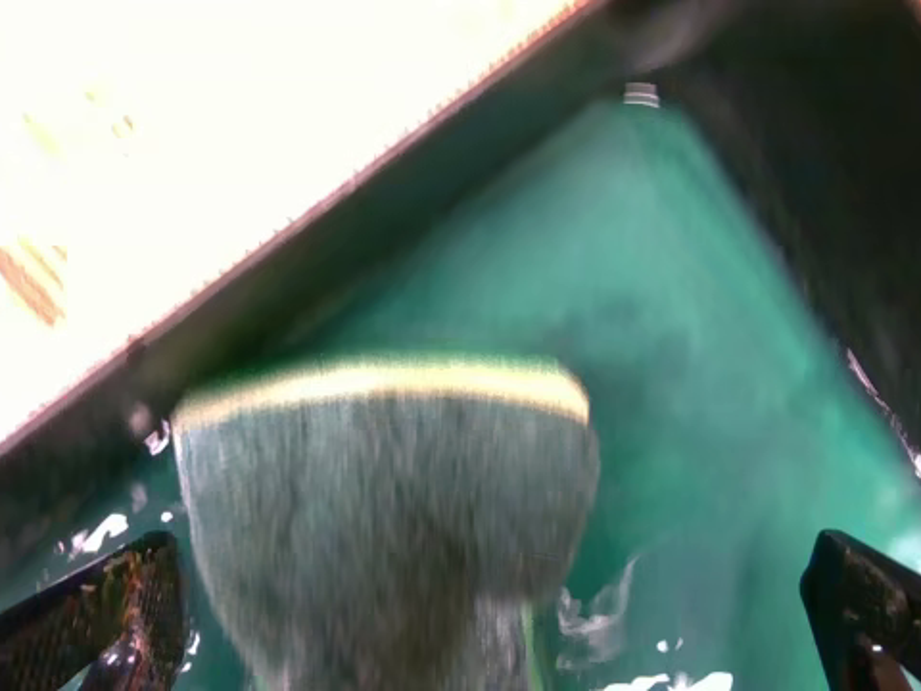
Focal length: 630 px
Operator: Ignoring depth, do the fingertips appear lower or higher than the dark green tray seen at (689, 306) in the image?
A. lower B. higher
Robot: A
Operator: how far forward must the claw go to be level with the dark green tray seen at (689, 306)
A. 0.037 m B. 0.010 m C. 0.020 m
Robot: A
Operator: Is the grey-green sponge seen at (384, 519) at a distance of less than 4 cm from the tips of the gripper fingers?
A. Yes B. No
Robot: A
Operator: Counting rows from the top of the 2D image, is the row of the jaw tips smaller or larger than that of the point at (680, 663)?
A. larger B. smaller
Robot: B
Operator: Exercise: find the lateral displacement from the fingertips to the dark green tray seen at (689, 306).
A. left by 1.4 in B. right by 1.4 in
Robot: B
